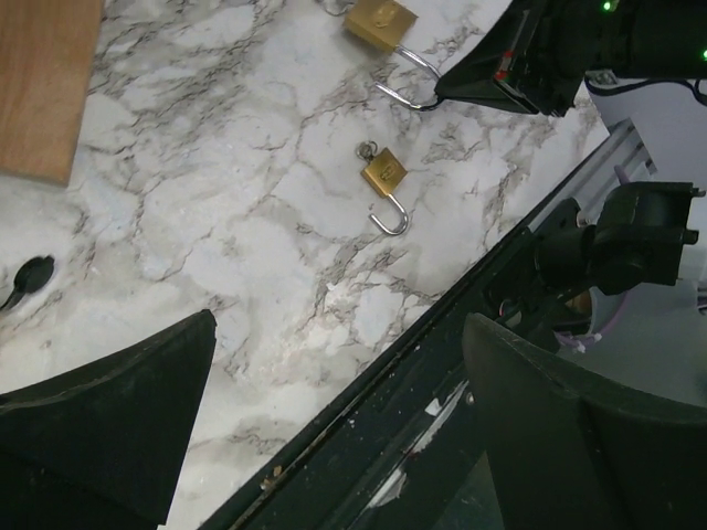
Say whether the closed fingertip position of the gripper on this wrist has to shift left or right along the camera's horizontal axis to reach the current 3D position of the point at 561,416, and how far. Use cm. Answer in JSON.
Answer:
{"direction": "right", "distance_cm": 4.5}

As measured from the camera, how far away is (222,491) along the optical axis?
290mm

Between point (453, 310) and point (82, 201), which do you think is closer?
point (82, 201)

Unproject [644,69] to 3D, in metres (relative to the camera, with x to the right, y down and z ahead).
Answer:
(0.170, -0.119, 0.252)

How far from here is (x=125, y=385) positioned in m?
0.094

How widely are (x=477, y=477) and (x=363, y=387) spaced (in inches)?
5.79

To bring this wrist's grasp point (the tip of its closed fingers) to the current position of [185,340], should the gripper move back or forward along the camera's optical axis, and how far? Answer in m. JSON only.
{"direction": "back", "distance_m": 0.022}

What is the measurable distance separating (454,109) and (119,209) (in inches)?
13.26

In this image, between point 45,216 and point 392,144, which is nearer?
point 45,216

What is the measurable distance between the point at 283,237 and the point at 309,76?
0.482ft

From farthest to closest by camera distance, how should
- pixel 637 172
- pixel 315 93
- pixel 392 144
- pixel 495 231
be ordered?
1. pixel 637 172
2. pixel 495 231
3. pixel 392 144
4. pixel 315 93

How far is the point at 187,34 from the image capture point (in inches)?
12.77

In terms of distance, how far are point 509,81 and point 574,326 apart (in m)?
0.319

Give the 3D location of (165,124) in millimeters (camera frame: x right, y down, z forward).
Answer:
(-137, -104, 307)

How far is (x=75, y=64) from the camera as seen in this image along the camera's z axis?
0.272 m

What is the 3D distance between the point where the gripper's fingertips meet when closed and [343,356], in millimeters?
206

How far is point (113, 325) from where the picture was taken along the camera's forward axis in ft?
0.894

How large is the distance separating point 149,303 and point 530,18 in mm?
313

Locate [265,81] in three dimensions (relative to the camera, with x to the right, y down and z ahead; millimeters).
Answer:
(-74, -154, 351)

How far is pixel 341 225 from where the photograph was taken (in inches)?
14.42

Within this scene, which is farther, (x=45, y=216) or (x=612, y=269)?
(x=612, y=269)

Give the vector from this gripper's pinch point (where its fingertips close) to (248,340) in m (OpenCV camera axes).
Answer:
(-0.072, 0.032, 0.164)

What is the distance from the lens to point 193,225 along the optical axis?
30.6 centimetres

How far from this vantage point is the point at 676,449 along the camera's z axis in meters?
0.051

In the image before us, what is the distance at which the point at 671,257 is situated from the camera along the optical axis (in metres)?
0.347

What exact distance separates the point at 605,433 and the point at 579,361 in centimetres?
48.4

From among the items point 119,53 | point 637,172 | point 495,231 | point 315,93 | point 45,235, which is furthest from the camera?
point 637,172
